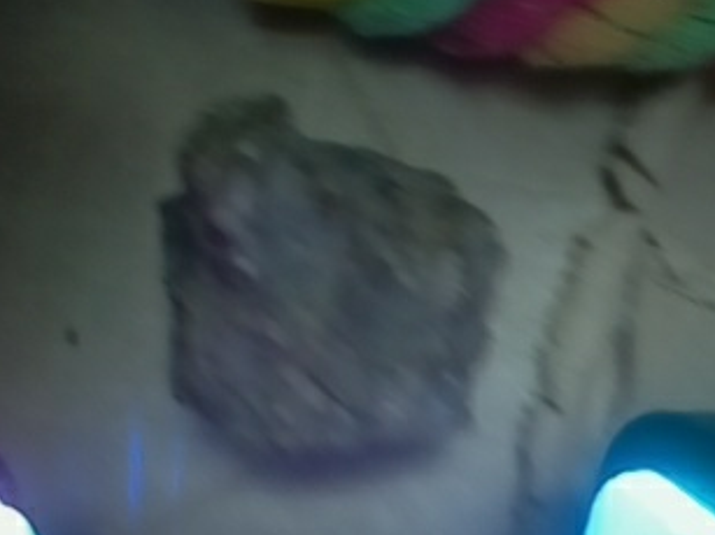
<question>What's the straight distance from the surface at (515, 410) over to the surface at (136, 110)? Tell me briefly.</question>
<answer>approx 66 mm</answer>
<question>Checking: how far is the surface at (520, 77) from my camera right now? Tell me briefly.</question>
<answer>113 mm.</answer>
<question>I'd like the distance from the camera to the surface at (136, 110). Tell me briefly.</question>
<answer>105 mm.</answer>
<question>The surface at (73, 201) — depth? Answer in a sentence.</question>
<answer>Its depth is about 103 mm.</answer>
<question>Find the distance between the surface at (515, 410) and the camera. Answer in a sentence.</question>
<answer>Its depth is about 106 mm.</answer>
